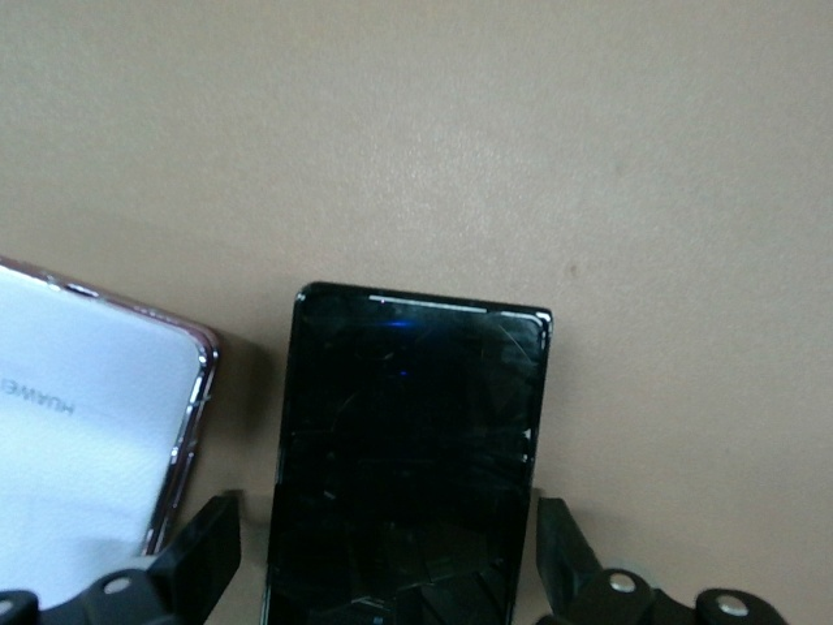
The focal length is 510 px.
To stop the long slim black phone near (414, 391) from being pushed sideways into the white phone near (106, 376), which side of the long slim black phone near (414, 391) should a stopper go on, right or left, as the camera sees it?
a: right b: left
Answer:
b
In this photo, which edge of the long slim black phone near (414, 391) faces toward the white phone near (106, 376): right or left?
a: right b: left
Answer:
b
